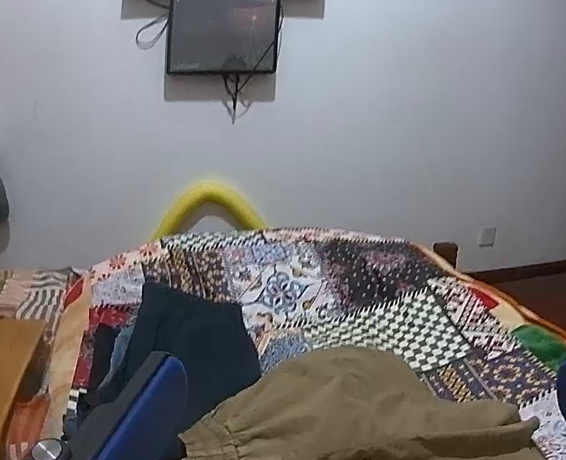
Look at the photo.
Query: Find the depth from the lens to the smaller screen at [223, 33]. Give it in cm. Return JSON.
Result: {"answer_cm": 143.8}
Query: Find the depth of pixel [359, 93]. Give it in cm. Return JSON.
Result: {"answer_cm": 165.1}
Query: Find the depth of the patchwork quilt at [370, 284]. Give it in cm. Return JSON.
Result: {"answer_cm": 86.0}
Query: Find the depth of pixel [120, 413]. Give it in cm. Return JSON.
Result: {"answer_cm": 9.1}
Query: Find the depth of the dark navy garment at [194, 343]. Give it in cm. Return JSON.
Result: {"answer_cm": 65.9}
